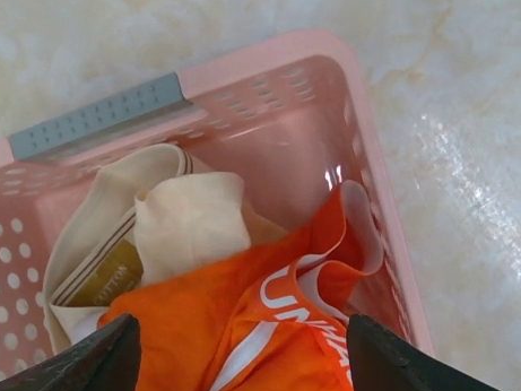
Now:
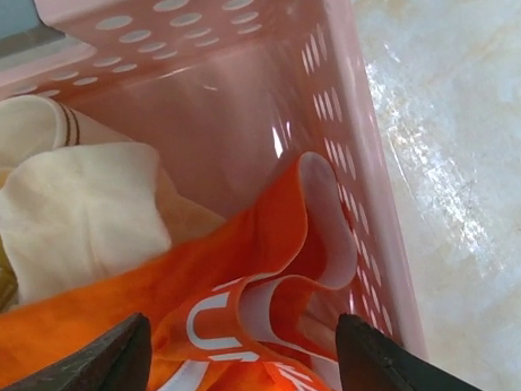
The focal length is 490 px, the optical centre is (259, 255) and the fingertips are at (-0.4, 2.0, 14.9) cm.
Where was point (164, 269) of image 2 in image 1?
[244, 261]
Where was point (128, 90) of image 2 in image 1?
[222, 141]
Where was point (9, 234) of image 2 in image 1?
[141, 236]
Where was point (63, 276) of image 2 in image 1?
[174, 266]
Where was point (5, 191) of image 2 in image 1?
[145, 203]
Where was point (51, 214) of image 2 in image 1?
[169, 222]
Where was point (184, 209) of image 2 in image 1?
[260, 224]
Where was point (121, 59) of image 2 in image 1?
[222, 119]
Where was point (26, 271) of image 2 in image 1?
[149, 263]
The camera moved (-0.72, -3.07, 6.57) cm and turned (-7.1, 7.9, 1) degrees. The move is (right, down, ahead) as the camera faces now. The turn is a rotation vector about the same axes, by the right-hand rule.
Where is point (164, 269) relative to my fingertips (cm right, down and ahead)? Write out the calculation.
Same point in image 1: (244, 261)
Lens distortion: small
Without the rotation = (244, 261) rotated by (7.1, -7.9, -1) degrees = (175, 200)
Disparity in y = 200 − 269 = -69 px
Pixels from centre = 200 − 255 = -55 px
Depth = (focal length × move down − pixels from centre × move ahead) ÷ disparity = (490 × (-3.07) − (-55) × 6.57) ÷ (-69) = (-1504.3 − (-361.35)) ÷ (-69) = -1142.95 ÷ (-69) = 16.6 cm
Right of the camera = (x − centre x) × depth ÷ focal length = (164 − 259) × 16.6 ÷ 490 = -3.2 cm
Down from the camera = (y − centre y) × depth ÷ focal length = (269 − 255) × 16.6 ÷ 490 = 0.5 cm
From the fingertips = (right, down, depth) − fingertips = (-3.2, 0.5, 16.6) − (-0.4, 2.0, 14.9) = (-2.8, -1.5, 1.7) cm
Between the fingers? no
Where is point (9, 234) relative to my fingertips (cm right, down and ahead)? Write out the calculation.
Same point in image 1: (141, 236)
Lens distortion: small
Without the rotation = (141, 236) rotated by (7.1, -7.9, -1) degrees = (64, 175)
Disparity in y = 175 − 234 = -59 px
Pixels from centre = 175 − 255 = -80 px
Depth = (focal length × move down − pixels from centre × move ahead) ÷ disparity = (490 × (-3.07) − (-80) × 6.57) ÷ (-59) = (-1504.3 − (-525.6)) ÷ (-59) = -978.7 ÷ (-59) = 16.6 cm
Right of the camera = (x − centre x) × depth ÷ focal length = (9 − 259) × 16.6 ÷ 490 = -8.5 cm
Down from the camera = (y − centre y) × depth ÷ focal length = (234 − 255) × 16.6 ÷ 490 = -0.7 cm
From the fingertips = (right, down, depth) − fingertips = (-8.5, -0.7, 16.6) − (-0.4, 2.0, 14.9) = (-8.1, -2.7, 1.7) cm
Between the fingers? no
